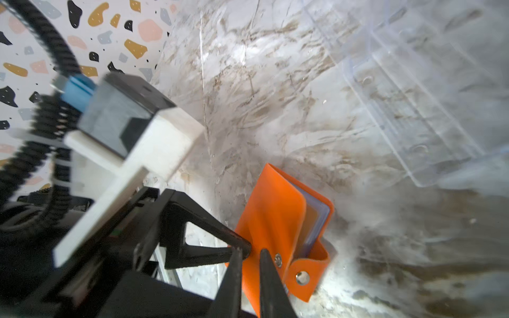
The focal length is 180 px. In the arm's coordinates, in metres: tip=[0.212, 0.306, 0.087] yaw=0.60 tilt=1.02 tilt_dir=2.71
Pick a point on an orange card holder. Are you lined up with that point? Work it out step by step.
Orange card holder: pixel (271, 221)
Spot straight below the gripper: (286, 252)
Gap right in the image ≈ -0.014 m
Gap up in the image ≈ 0.020 m
Image right, in the arm's axes = (cos(yaw), sin(yaw)) = (cos(0.60), sin(0.60)) = (0.825, 0.565)
Image up, in the arm's axes = (-sin(yaw), cos(yaw)) = (-0.565, 0.825)
Move = gap right × image right + gap up × image up = -0.014 × (0.825, 0.565) + 0.020 × (-0.565, 0.825) = (-0.023, 0.009) m
New position = tip + move = (0.212, 0.306) + (-0.023, 0.009) = (0.189, 0.315) m
Distance to move = √((-0.023)² + 0.009²) = 0.025 m
Lined up (within 0.02 m)? 0.025 ≥ 0.02, so no
